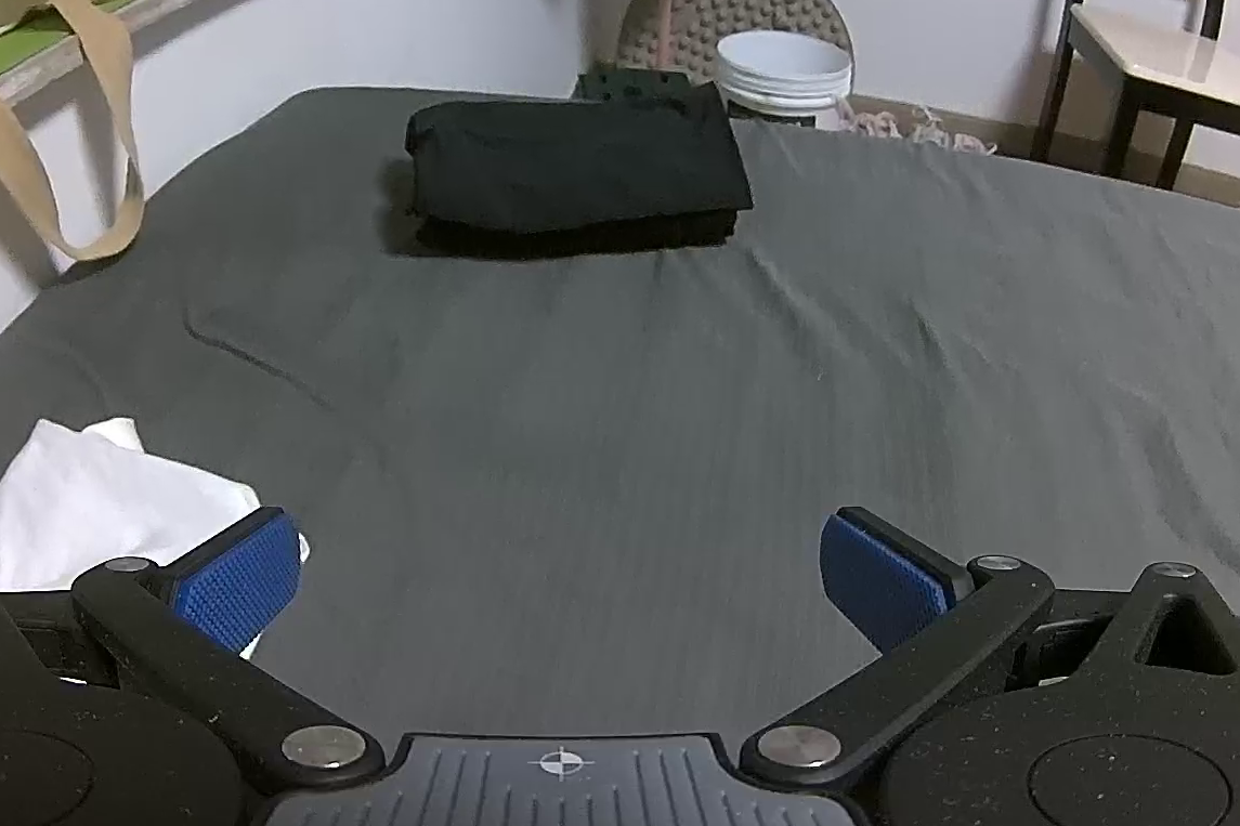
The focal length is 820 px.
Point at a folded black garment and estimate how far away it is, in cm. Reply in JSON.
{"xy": [575, 178], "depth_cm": 50.1}
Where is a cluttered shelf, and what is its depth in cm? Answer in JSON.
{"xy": [23, 44], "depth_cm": 46.5}
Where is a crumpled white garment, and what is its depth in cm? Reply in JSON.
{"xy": [99, 502], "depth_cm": 33.4}
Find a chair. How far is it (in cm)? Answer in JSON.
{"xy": [1179, 53], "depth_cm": 108.7}
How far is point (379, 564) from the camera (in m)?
0.342
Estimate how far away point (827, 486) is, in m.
0.367
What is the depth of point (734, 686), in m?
0.292
